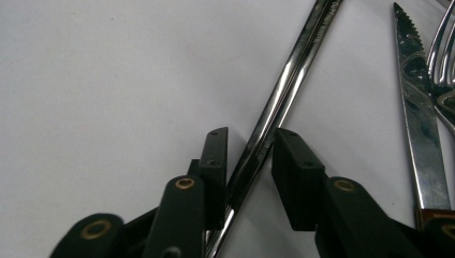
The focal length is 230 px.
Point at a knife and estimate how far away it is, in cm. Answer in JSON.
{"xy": [434, 201], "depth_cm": 10.1}
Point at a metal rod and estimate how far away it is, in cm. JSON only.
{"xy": [307, 45], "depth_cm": 12.4}
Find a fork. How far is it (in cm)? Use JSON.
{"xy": [441, 92], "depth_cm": 11.4}
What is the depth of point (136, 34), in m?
0.126
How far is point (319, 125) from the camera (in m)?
0.114
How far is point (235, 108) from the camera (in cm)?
11.6
